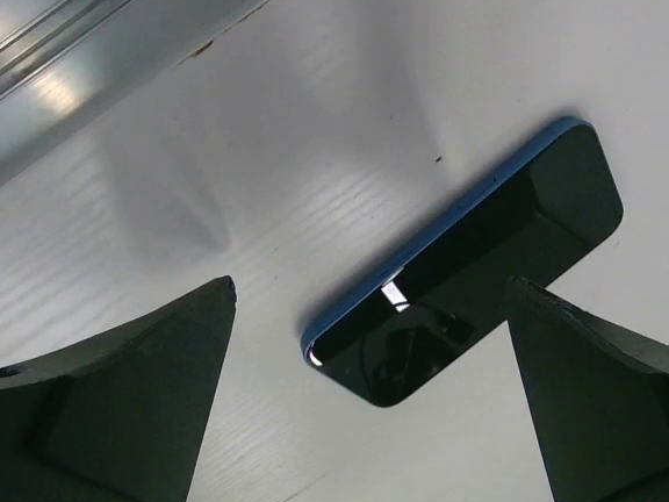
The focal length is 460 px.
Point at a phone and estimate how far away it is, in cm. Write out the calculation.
Pixel: (548, 203)
Edge pixels: (333, 378), (605, 159)
Span in pixels = √((605 − 333)² + (378 − 159)²) = 349 px
Actual span ≈ 15.0 cm
Depth = focal length × actual span ÷ span in pixels = 460 × 15.0 ÷ 349 = 19.8 cm
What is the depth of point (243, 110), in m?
0.142
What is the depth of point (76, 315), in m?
0.160
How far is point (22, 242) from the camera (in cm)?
14.2
